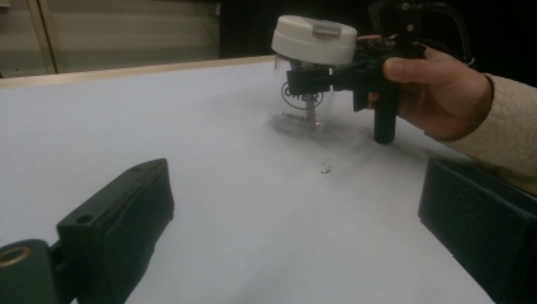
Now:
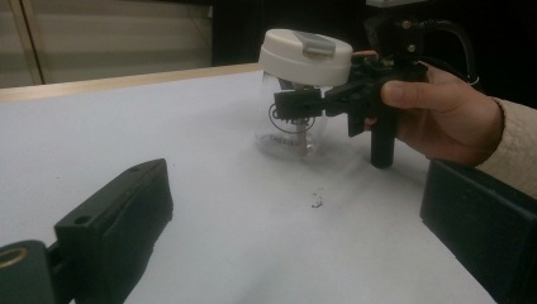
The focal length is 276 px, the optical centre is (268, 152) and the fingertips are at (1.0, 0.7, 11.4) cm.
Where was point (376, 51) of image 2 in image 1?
[379, 34]
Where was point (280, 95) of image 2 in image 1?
[292, 72]
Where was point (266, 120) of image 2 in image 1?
[279, 99]
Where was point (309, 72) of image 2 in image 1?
[318, 51]
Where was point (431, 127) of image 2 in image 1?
[429, 103]
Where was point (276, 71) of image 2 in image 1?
[288, 51]
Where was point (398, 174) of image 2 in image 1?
[399, 149]
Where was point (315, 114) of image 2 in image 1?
[324, 89]
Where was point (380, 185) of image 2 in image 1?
[383, 159]
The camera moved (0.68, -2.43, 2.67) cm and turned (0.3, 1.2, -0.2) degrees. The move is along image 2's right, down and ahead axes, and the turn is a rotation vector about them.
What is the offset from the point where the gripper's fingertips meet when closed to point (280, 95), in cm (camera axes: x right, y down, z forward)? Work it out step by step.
In image 1: (292, 72)
Lens distortion: small
Corrected for the turn = (292, 72) rotated by (-0.3, -1.2, 0.2) degrees = (286, 74)
Shift in y = 74 - 95 = -21 px
Pixels from centre = 74 - 152 = -78 px
Depth = (focal length * move down - pixels from centre * move ahead) / shift = (276 * (-2.43) - (-78) * 2.67) / (-21) = (-670.68 - (-208.26)) / (-21) = -462.42 / (-21) = 22.0 cm
Right of the camera = (x - centre x) * depth / focal length = (280 - 268) * 22.0 / 276 = 1.0 cm
Down from the camera = (y - centre y) * depth / focal length = (95 - 152) * 22.0 / 276 = -4.5 cm
From the fingertips = (right, down, depth) - fingertips = (1.0, -4.5, 22.0) - (1.0, 0.7, 11.4) = (0.0, -5.2, 10.6) cm
Would the fingertips close on that exact spot? no
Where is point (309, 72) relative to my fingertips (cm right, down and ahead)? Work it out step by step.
In image 1: (318, 51)
Lens distortion: small
Corrected for the turn = (318, 51) rotated by (-0.3, -1.2, 0.2) degrees = (312, 53)
Shift in y = 53 - 72 = -19 px
Pixels from centre = 53 - 152 = -99 px
Depth = (focal length * move down - pixels from centre * move ahead) / shift = (276 * (-2.43) - (-99) * 2.67) / (-19) = (-670.68 - (-264.33)) / (-19) = -406.35 / (-19) = 21.4 cm
Right of the camera = (x - centre x) * depth / focal length = (309 - 268) * 21.4 / 276 = 3.2 cm
Down from the camera = (y - centre y) * depth / focal length = (72 - 152) * 21.4 / 276 = -6.2 cm
From the fingertips = (right, down, depth) - fingertips = (3.2, -6.2, 21.4) - (1.0, 0.7, 11.4) = (2.2, -6.9, 10.0) cm
Would the fingertips close on that exact spot? no
